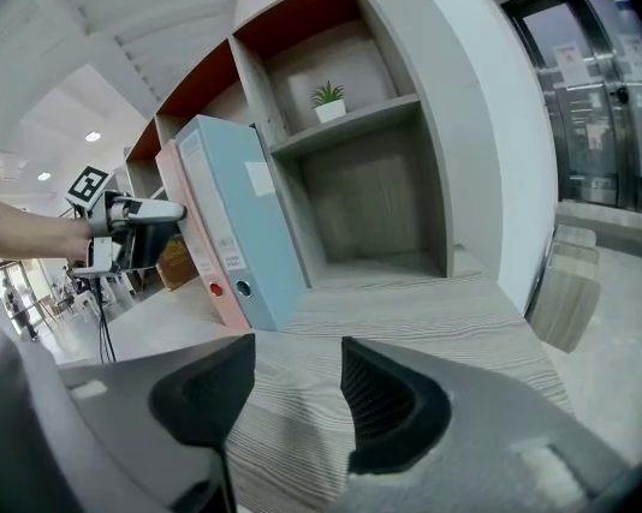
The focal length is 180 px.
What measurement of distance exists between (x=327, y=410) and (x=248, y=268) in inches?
7.23

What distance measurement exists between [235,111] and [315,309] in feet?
1.727

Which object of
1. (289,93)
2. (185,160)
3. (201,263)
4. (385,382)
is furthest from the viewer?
(289,93)

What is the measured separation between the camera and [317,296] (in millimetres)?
330

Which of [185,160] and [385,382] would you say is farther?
[185,160]

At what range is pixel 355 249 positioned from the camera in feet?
1.452

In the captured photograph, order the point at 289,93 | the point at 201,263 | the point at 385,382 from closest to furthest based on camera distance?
1. the point at 385,382
2. the point at 201,263
3. the point at 289,93

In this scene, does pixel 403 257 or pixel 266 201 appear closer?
pixel 266 201

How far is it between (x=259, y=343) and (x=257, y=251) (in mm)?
135

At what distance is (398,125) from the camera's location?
0.992 feet

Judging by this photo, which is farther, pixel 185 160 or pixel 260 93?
pixel 260 93

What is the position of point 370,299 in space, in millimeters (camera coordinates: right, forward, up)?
(79, 283, -68)

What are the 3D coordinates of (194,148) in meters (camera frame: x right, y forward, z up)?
(-0.157, 0.172, 0.137)

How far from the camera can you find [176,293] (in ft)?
1.666

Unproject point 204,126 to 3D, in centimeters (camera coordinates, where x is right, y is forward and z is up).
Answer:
(-13.9, 16.4, 16.1)

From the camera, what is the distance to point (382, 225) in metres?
0.400

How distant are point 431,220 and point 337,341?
283mm

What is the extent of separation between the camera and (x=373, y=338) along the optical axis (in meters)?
0.211

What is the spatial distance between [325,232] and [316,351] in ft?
0.971

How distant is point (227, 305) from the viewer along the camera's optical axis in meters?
0.266

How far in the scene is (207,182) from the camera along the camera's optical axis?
18.6cm

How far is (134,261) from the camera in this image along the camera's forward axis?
18.9cm

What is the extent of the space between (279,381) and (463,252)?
0.394m
